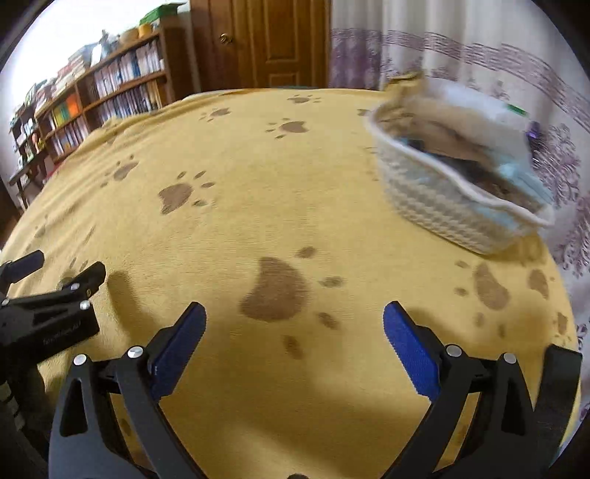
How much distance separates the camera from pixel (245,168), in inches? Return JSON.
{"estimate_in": 8.6}

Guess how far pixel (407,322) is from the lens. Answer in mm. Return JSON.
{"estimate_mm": 86}

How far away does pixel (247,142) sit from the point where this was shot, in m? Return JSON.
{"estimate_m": 0.257}

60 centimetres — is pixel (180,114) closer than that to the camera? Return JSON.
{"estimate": true}

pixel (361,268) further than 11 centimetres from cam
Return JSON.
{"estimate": true}

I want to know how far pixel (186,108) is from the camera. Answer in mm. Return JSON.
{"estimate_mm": 367}

